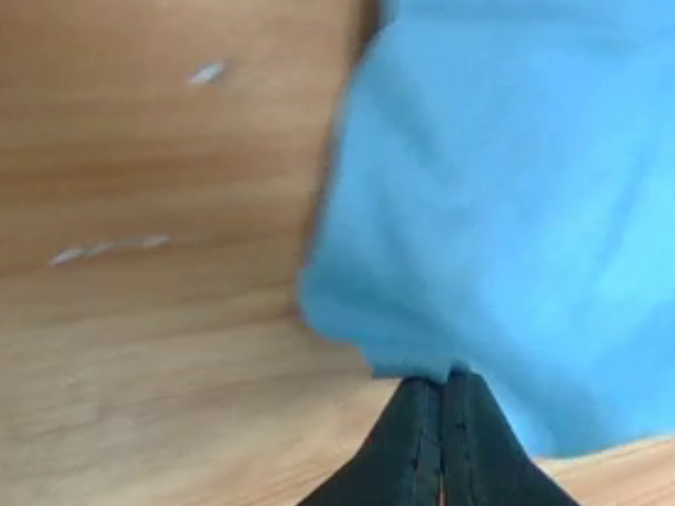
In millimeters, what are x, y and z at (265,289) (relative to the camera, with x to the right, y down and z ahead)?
(-9, 5, 138)

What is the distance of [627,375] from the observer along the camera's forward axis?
0.604 feet

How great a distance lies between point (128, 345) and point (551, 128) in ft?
0.21

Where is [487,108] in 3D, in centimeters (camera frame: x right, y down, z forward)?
(2.0, -1.9, 13.9)

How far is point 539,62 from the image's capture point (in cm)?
13.8

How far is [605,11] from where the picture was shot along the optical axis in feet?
0.45

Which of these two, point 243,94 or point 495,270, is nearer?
point 243,94

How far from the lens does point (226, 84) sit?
0.12 metres

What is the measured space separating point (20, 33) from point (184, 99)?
19 mm

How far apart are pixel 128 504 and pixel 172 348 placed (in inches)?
1.05

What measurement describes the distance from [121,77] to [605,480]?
136mm

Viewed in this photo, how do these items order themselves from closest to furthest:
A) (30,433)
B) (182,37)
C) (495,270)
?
(182,37) → (30,433) → (495,270)

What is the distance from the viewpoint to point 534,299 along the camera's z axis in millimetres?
162

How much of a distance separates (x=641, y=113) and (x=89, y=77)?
8.1 cm

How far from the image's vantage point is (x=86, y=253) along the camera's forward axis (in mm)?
123

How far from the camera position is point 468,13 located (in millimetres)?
129

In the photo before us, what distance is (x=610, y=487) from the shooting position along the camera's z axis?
210 millimetres

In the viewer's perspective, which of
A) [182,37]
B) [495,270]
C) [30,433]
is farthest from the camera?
[495,270]

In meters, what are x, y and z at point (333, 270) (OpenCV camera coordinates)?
(0.000, 0.002, 0.141)

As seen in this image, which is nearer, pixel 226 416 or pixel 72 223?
pixel 72 223

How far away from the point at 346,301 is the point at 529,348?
38 millimetres

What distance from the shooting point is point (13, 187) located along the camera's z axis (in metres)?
0.12
